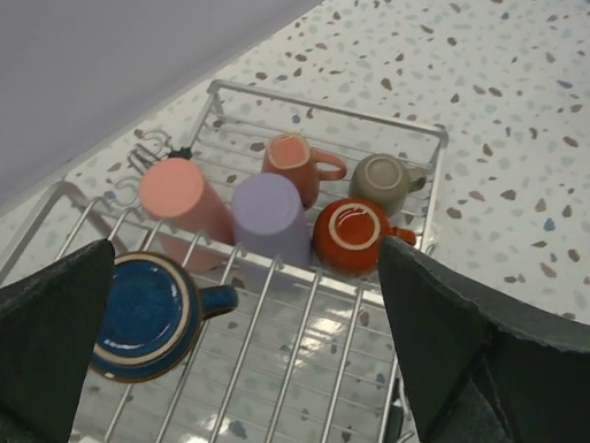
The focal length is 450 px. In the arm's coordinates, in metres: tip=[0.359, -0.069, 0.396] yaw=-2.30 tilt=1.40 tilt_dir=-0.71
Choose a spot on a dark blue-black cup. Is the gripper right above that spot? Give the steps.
Dark blue-black cup: at (156, 310)
Where the gripper would land: (291, 382)
Gap right in the picture ≈ -0.050 m
Gap up in the picture ≈ -0.003 m
Picture right, in the arm's axes = (cos(yaw), sin(yaw)) = (cos(-2.30), sin(-2.30)) = (-0.666, -0.746)
Picture up, in the arm's axes = (-sin(yaw), cos(yaw)) = (0.746, -0.666)
Move = gap right * picture right + gap up * picture up = -0.050 * (-0.666, -0.746) + (-0.003) * (0.746, -0.666) = (0.031, 0.039) m
Target = tip + move = (0.359, -0.069) + (0.031, 0.039) = (0.390, -0.030) m
Length of the move = sqrt(0.031^2 + 0.039^2) = 0.050 m
Lined up (within 0.02 m)? 0.050 >= 0.02, so no
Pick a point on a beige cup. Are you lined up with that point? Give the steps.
Beige cup: at (382, 181)
Where the gripper would land: (291, 382)
Gap right in the picture ≈ 0.105 m
Gap up in the picture ≈ 0.184 m
Picture right, in the arm's axes = (cos(yaw), sin(yaw)) = (cos(-2.30), sin(-2.30)) = (-0.666, -0.746)
Picture up, in the arm's axes = (-sin(yaw), cos(yaw)) = (0.746, -0.666)
Move = gap right * picture right + gap up * picture up = 0.105 * (-0.666, -0.746) + 0.184 * (0.746, -0.666) = (0.067, -0.201) m
Target = tip + move = (0.359, -0.069) + (0.067, -0.201) = (0.426, -0.270) m
Length of the move = sqrt(0.067^2 + (-0.201)^2) = 0.212 m
Lined up (within 0.02 m)? 0.212 >= 0.02, so no
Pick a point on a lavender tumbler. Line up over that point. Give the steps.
Lavender tumbler: at (269, 223)
Where the gripper would land: (291, 382)
Gap right in the picture ≈ -0.009 m
Gap up in the picture ≈ 0.105 m
Picture right, in the arm's axes = (cos(yaw), sin(yaw)) = (cos(-2.30), sin(-2.30)) = (-0.666, -0.746)
Picture up, in the arm's axes = (-sin(yaw), cos(yaw)) = (0.746, -0.666)
Move = gap right * picture right + gap up * picture up = -0.009 * (-0.666, -0.746) + 0.105 * (0.746, -0.666) = (0.084, -0.063) m
Target = tip + move = (0.359, -0.069) + (0.084, -0.063) = (0.443, -0.132) m
Length of the move = sqrt(0.084^2 + (-0.063)^2) = 0.105 m
Lined up before moving (within 0.02 m)? 0.105 >= 0.02, so no
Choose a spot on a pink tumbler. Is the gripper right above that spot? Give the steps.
Pink tumbler: at (175, 192)
Where the gripper would land: (291, 382)
Gap right in the picture ≈ -0.093 m
Gap up in the picture ≈ 0.137 m
Picture right, in the arm's axes = (cos(yaw), sin(yaw)) = (cos(-2.30), sin(-2.30)) = (-0.666, -0.746)
Picture up, in the arm's axes = (-sin(yaw), cos(yaw)) = (0.746, -0.666)
Move = gap right * picture right + gap up * picture up = -0.093 * (-0.666, -0.746) + 0.137 * (0.746, -0.666) = (0.164, -0.022) m
Target = tip + move = (0.359, -0.069) + (0.164, -0.022) = (0.523, -0.091) m
Length of the move = sqrt(0.164^2 + (-0.022)^2) = 0.165 m
Lined up (within 0.02 m)? 0.165 >= 0.02, so no
